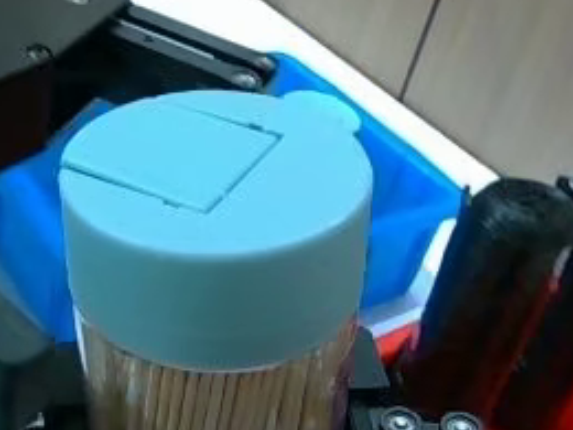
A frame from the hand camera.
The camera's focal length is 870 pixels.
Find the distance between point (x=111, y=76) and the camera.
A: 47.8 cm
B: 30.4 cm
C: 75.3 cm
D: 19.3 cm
D
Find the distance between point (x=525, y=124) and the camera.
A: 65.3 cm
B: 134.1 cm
A
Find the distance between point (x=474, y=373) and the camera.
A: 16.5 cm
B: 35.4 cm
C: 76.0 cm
B
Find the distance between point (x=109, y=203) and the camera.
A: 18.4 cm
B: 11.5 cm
B
